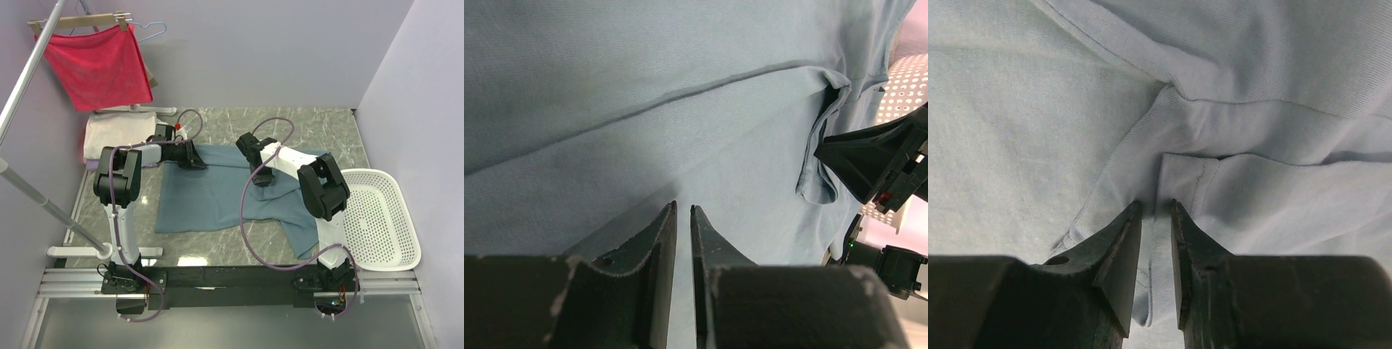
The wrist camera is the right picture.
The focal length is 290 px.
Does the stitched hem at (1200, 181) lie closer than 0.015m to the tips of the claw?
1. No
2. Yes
1
